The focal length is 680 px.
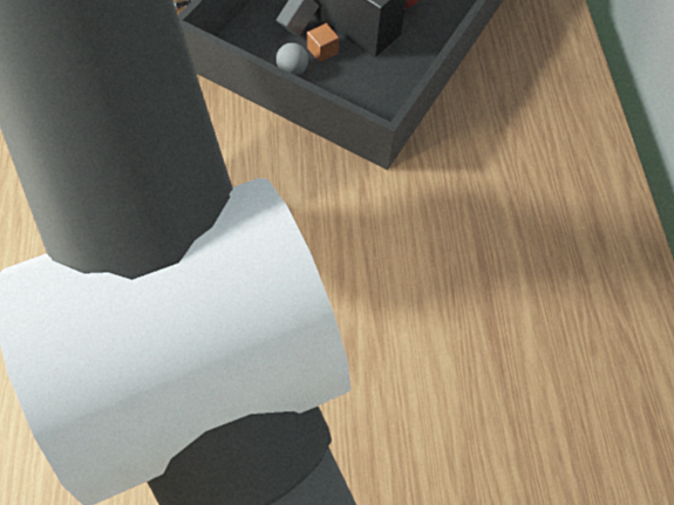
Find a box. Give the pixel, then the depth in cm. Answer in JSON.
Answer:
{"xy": [358, 2], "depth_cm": 82.7}

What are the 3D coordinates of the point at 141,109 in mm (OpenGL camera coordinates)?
(-72, 53, -249)

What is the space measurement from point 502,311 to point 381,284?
0.434 ft

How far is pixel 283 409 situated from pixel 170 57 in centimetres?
14.6

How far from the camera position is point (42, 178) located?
0.823 ft

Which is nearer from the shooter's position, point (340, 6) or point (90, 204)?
point (90, 204)

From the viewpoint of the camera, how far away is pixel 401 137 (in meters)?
0.784

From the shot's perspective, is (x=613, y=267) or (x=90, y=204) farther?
(x=613, y=267)

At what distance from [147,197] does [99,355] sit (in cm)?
6.0

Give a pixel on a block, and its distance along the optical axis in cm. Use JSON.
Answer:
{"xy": [322, 42], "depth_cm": 85.0}

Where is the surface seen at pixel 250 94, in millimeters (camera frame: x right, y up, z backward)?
(-107, 194, -832)

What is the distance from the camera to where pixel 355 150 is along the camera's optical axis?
0.806 meters

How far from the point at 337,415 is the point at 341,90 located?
1.341 feet

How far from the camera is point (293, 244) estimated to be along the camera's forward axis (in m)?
0.260

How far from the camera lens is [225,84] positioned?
84.6 centimetres

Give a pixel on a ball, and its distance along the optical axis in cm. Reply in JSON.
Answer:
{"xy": [292, 59], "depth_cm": 82.8}

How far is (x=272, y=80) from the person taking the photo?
30.83 inches

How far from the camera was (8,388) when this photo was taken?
67.1 cm

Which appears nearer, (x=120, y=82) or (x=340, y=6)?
(x=120, y=82)

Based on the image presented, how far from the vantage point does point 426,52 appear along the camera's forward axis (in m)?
0.887
